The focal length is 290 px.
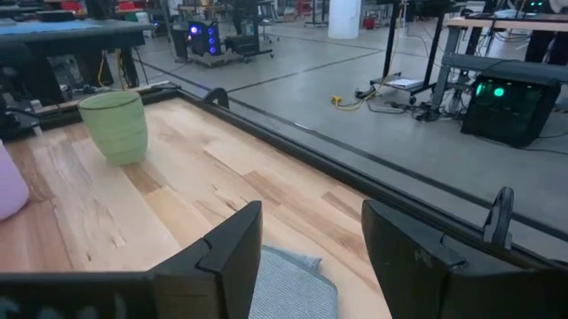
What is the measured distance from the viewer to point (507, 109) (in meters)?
2.124

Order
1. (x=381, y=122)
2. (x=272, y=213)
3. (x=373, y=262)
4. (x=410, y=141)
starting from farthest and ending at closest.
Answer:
(x=381, y=122) → (x=410, y=141) → (x=272, y=213) → (x=373, y=262)

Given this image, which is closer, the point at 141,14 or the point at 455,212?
the point at 455,212

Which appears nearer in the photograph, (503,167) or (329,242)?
(329,242)

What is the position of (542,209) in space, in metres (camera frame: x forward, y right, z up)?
(1.557, 1.406, -0.268)

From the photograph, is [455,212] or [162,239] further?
[455,212]

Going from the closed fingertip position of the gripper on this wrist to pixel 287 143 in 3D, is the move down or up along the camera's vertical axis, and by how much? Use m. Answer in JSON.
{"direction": "up", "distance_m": 0.049}

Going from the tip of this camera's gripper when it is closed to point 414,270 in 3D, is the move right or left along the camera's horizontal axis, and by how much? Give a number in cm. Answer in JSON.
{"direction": "right", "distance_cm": 2.1}

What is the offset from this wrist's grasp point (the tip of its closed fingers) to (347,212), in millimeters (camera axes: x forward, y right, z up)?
(257, 69, -47)

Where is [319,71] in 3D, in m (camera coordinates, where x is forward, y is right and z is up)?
(4.173, 0.492, 1.295)

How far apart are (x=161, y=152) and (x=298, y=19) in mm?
6449

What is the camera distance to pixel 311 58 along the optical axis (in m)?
4.775

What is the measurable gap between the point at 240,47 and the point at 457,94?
3235mm

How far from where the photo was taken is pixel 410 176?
1.873m

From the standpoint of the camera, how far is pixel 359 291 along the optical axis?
0.886 ft

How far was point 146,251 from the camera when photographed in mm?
318

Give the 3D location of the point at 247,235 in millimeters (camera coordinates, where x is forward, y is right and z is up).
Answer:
(79, -10, -20)

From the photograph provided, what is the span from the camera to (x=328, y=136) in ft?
7.910

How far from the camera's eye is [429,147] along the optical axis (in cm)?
219.2

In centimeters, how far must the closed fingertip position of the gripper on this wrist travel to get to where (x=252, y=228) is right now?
3.1

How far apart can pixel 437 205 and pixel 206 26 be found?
13.524 ft

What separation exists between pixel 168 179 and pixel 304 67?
163.52 inches

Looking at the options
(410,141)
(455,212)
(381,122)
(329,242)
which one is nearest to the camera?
(329,242)

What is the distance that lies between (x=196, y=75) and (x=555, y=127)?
13.318ft

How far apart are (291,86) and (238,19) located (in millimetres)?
1901

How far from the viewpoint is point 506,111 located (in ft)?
6.980

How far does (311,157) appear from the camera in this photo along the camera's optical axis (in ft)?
1.528
